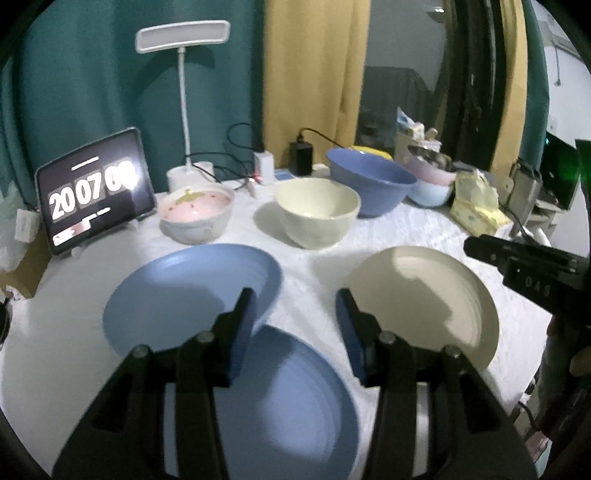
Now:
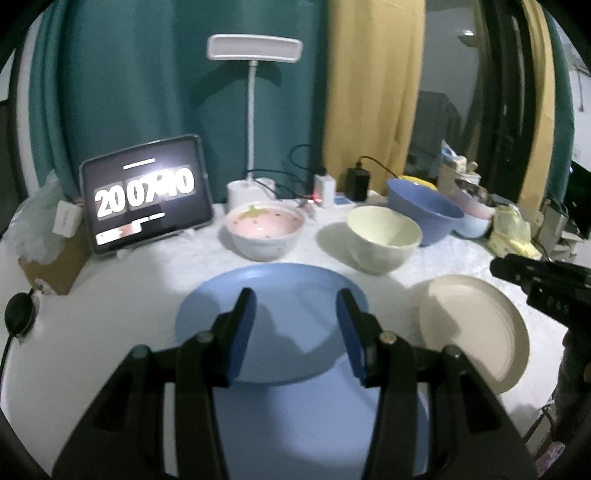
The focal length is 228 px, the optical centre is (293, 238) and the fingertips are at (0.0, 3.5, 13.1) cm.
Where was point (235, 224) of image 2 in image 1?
[171, 210]
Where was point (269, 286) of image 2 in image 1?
[194, 269]
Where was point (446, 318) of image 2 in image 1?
[397, 292]
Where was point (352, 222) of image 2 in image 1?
[285, 196]
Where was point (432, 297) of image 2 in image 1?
[380, 270]
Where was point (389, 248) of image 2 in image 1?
[322, 220]
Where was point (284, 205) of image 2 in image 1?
[220, 186]
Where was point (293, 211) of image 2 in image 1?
[226, 190]
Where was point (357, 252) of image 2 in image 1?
[289, 226]
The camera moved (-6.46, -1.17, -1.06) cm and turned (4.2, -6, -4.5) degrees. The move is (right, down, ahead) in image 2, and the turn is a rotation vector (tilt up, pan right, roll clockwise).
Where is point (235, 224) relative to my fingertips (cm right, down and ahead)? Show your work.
In image 1: (171, 210)
Lens distortion: too large to triangulate
Estimated depth ≈ 35.1 cm
Right of the camera ≈ -9.1 cm
Down from the camera ≈ -2.2 cm
From the fingertips = (right, down, depth) - fingertips = (-9.1, -2.2, 35.1) - (0.0, 3.5, 13.1) = (-9.1, -5.7, 22.0) cm
Between the fingers? no
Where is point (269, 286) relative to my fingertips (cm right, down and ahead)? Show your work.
In image 1: (194, 269)
Lens distortion: too large to triangulate
Estimated depth ≈ 28.2 cm
Right of the camera = (x - centre x) × depth / focal length = (269 - 293) × 28.2 / 228 = -3.0 cm
Down from the camera = (y - centre y) × depth / focal length = (286 - 238) × 28.2 / 228 = 5.9 cm
From the fingertips = (right, down, depth) - fingertips = (-3.0, 5.9, 28.2) - (0.0, 3.5, 13.1) = (-3.0, 2.4, 15.1) cm
Between the fingers? no
